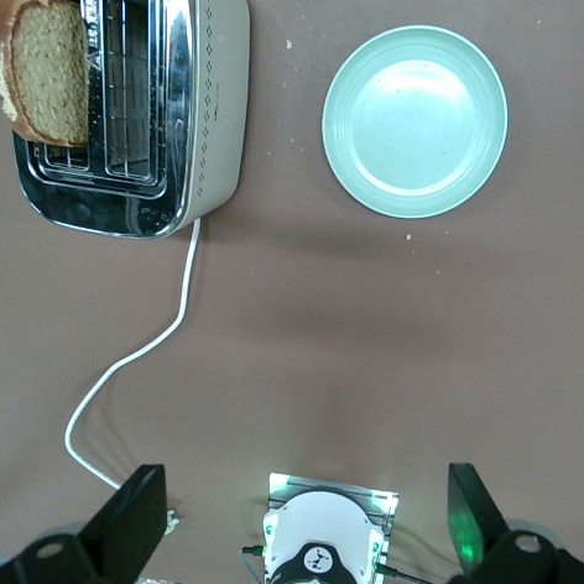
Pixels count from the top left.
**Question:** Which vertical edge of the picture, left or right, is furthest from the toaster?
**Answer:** right

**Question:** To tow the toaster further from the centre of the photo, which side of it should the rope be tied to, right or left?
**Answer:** left

